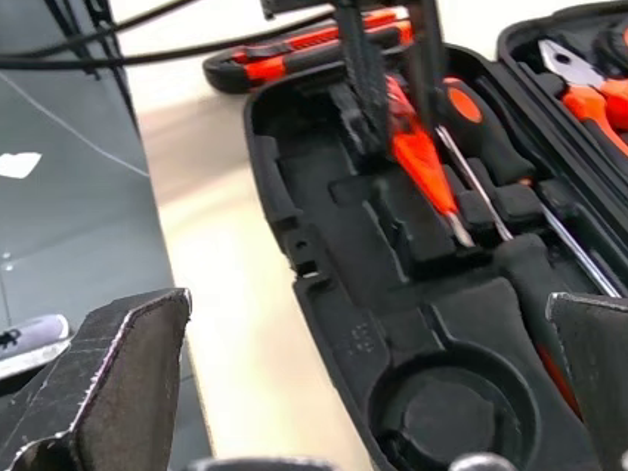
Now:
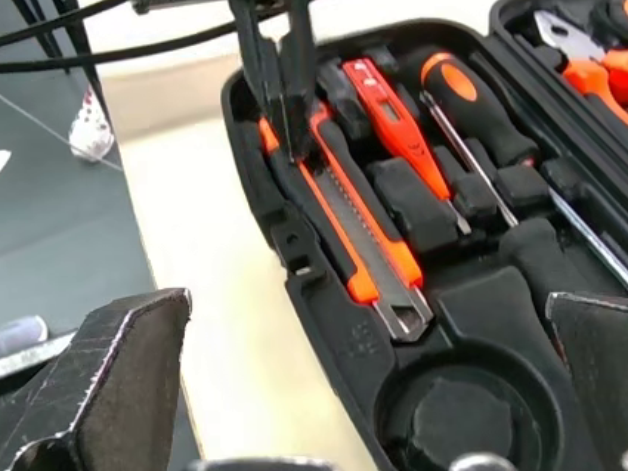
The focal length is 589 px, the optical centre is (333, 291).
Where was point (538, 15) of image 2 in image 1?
[543, 43]
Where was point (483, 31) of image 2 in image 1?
[490, 57]
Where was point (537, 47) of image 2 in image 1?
[539, 74]
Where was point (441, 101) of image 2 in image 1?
[447, 122]
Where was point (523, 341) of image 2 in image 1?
[509, 346]
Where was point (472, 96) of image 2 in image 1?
[476, 118]
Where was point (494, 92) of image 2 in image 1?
[497, 115]
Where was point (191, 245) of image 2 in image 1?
[209, 249]
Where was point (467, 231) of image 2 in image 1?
[465, 243]
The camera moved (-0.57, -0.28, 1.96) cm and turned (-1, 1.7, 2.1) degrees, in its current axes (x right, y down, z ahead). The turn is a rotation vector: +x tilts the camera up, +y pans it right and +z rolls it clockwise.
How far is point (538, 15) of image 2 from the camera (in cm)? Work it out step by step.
In image 1: (543, 43)
Lens distortion: small
Without the rotation = (543, 43) rotated by (1, -1.7, -2.1) degrees = (516, 26)
Parallax in x = 516 - 538 = -22 px
Pixels from centre = 516 - 333 = 183 px
Depth = (focal length * move right - pixels from centre * move ahead) / parallax = (589 * (-0.57) - 183 * 1.96) / (-22) = (-335.73 - 358.68) / (-22) = -694.41 / (-22) = 31.6 cm
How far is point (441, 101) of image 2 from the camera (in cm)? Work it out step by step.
In image 1: (447, 122)
Lens distortion: small
Without the rotation = (447, 122) rotated by (1, -1.7, -2.1) degrees = (423, 108)
Parallax in x = 423 - 441 = -18 px
Pixels from centre = 423 - 333 = 90 px
Depth = (focal length * move right - pixels from centre * move ahead) / parallax = (589 * (-0.57) - 90 * 1.96) / (-18) = (-335.73 - 176.4) / (-18) = -512.13 / (-18) = 28.5 cm
